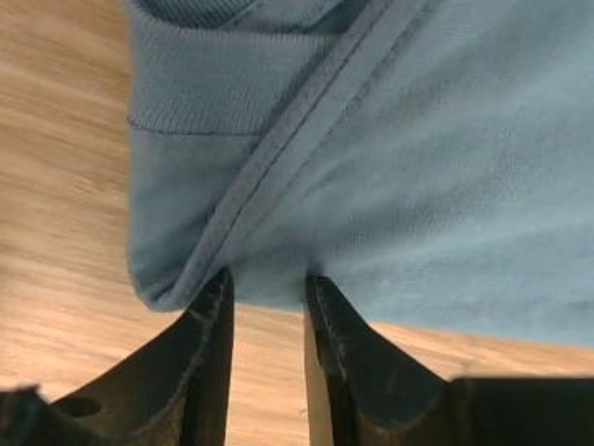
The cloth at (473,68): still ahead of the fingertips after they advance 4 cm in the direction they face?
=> no
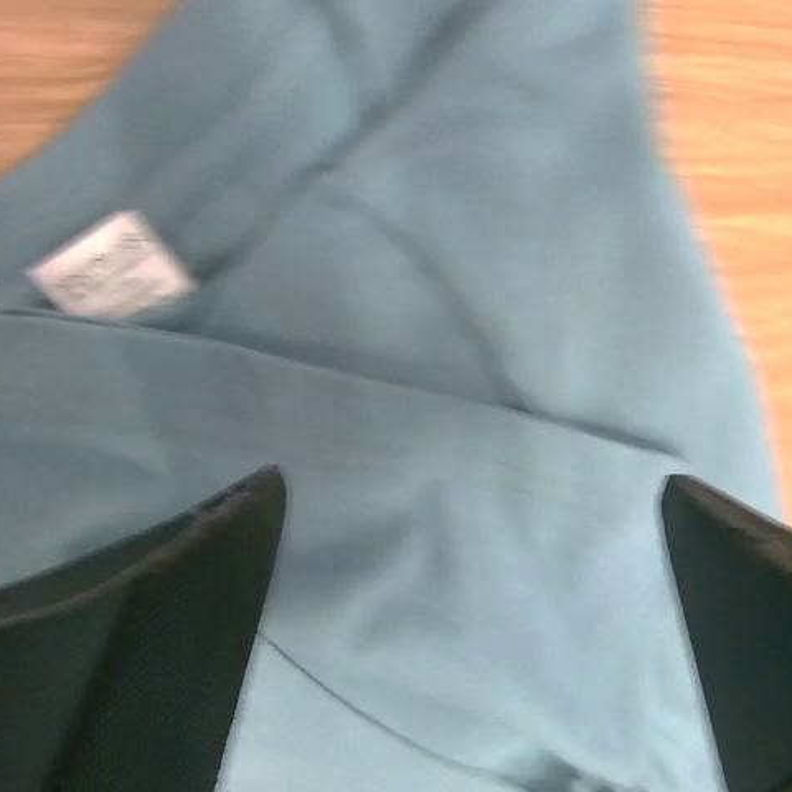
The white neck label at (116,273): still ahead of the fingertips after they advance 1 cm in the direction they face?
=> yes
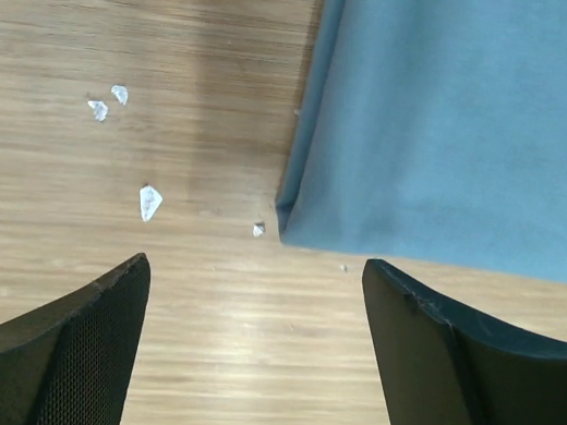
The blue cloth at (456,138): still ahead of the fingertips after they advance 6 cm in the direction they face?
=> no
